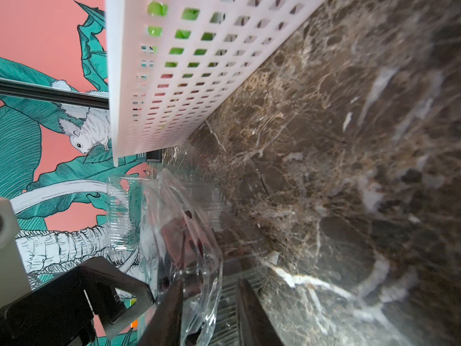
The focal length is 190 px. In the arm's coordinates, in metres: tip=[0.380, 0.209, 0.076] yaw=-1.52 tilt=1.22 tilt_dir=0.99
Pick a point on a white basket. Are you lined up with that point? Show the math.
White basket: pixel (156, 116)
Spot straight below the gripper: (299, 271)
Error right in the picture ≈ -0.077 m
Error up in the picture ≈ 0.110 m
Picture right, in the arm's axes = (cos(yaw), sin(yaw)) = (cos(-1.52), sin(-1.52)) = (0.051, -0.999)
Picture up, in the arm's axes = (-sin(yaw), cos(yaw)) = (0.999, 0.051)
Move = error right × picture right + error up × picture up = -0.077 × (0.051, -0.999) + 0.110 × (0.999, 0.051) = (0.106, 0.083) m
Goal = tip + move = (0.380, 0.209) + (0.106, 0.083) = (0.486, 0.292) m
Distance to move = √(0.106² + 0.083²) = 0.135 m
Lined up (within 0.02 m)? 0.135 ≥ 0.02, so no
